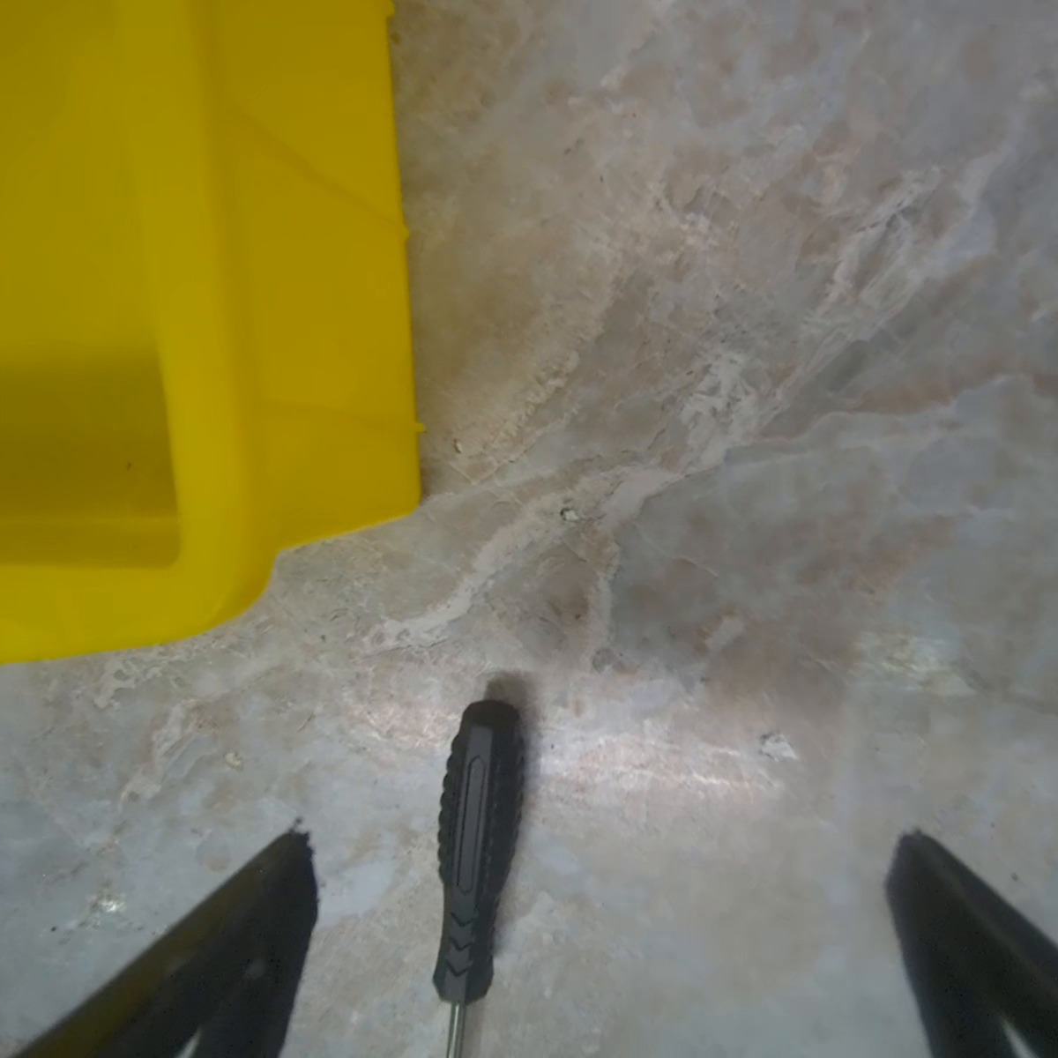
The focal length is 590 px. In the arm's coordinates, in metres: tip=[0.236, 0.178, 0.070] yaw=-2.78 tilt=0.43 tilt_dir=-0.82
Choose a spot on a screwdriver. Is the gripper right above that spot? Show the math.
Screwdriver: pixel (487, 755)
Where the gripper would land: (641, 716)
Error right in the picture ≈ -0.037 m
Error up in the picture ≈ -0.006 m
Picture right, in the arm's axes = (cos(yaw), sin(yaw)) = (cos(-2.78), sin(-2.78)) = (-0.935, -0.354)
Picture up, in the arm's axes = (-sin(yaw), cos(yaw)) = (0.354, -0.935)
Move = error right × picture right + error up × picture up = -0.037 × (-0.935, -0.354) + (-0.006) × (0.354, -0.935) = (0.032, 0.019) m
Target = tip + move = (0.236, 0.178) + (0.032, 0.019) = (0.268, 0.197) m
Length of the move = √(0.032² + 0.019²) = 0.037 m
Lined up (within 0.02 m)? 0.037 ≥ 0.02, so no
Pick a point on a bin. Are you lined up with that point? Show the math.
Bin: pixel (111, 372)
Where the gripper would land: (641, 716)
Error right in the picture ≈ -0.143 m
Error up in the picture ≈ 0.084 m
Picture right, in the arm's axes = (cos(yaw), sin(yaw)) = (cos(-2.78), sin(-2.78)) = (-0.935, -0.354)
Picture up, in the arm's axes = (-sin(yaw), cos(yaw)) = (0.354, -0.935)
Move = error right × picture right + error up × picture up = -0.143 × (-0.935, -0.354) + 0.084 × (0.354, -0.935) = (0.163, -0.028) m
Target = tip + move = (0.236, 0.178) + (0.163, -0.028) = (0.399, 0.150) m
Length of the move = √(0.163² + (-0.028)²) = 0.165 m
Lined up (within 0.02 m)? 0.165 ≥ 0.02, so no
